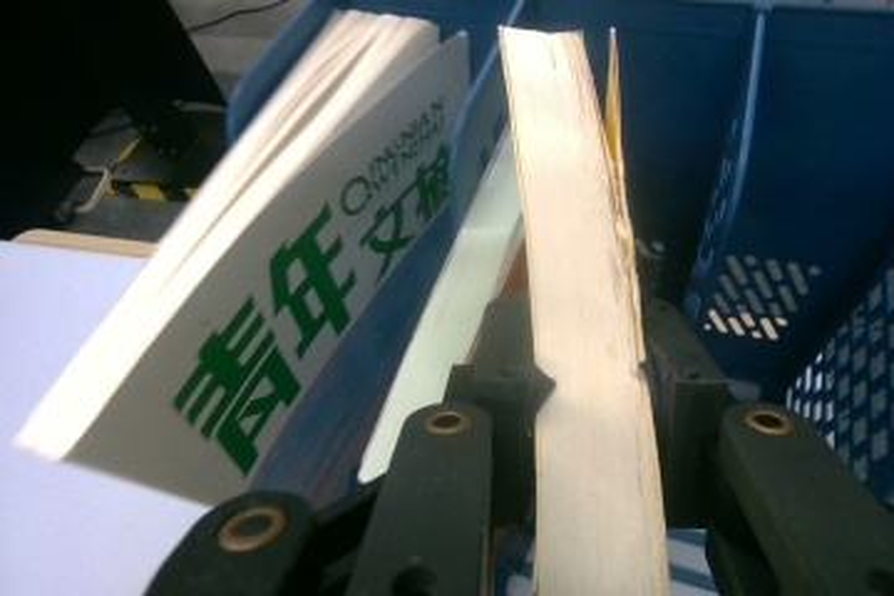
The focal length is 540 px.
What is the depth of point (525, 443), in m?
0.078
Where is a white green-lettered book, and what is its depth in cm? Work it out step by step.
Pixel: (276, 266)
Edges: (149, 483), (465, 62)
Size in the image = sqrt((465 - 149)**2 + (483 - 62)**2) = 526 px
Actual size ~ 18.7 cm
Distance from the camera = focal length * actual size / size in the image = 540 * 18.7 / 526 = 19.2 cm
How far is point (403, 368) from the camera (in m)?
0.153
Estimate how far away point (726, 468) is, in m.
0.069
